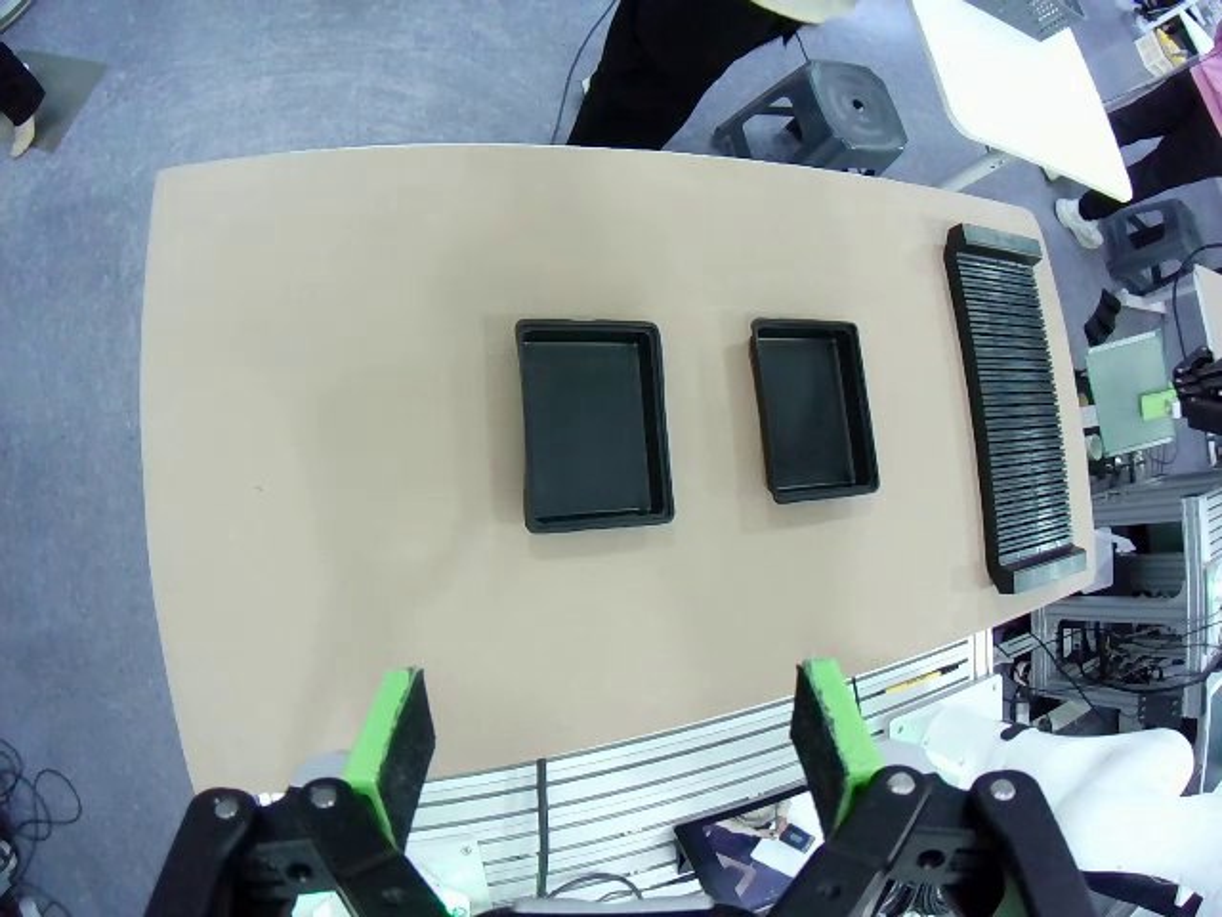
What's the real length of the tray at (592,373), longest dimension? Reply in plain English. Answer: Roughly 19.0 centimetres at its longest.
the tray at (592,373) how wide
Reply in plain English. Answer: Around 13.0 centimetres across.
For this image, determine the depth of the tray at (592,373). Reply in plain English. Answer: Depth: 64.8 centimetres.
